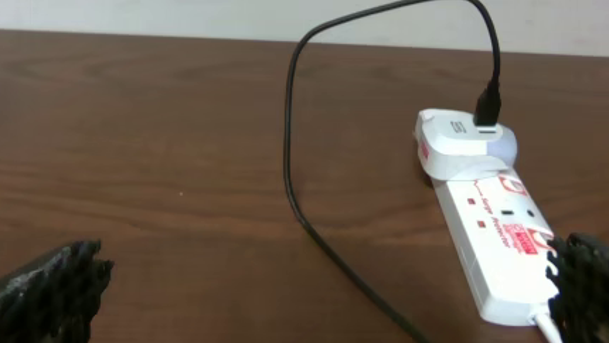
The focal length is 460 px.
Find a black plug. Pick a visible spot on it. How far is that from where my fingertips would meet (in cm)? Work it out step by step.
Where the fingertips would meet: at (316, 283), depth ≈ 9.5 cm
Black plug: at (489, 99), depth ≈ 34.9 cm
Ahead = object depth − fingertip depth = 34.9 − 9.5 = 25.4 cm
Right of the fingertips ≈ 13.1 cm
Down from the fingertips ≈ -4.6 cm
Straight-line distance = √(ahead² + right² + down²) = √(25.4² + 13.1² + (-4.6)²) = 28.9 cm
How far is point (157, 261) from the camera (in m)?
0.301
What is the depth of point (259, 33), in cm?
61.4
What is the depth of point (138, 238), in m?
0.317
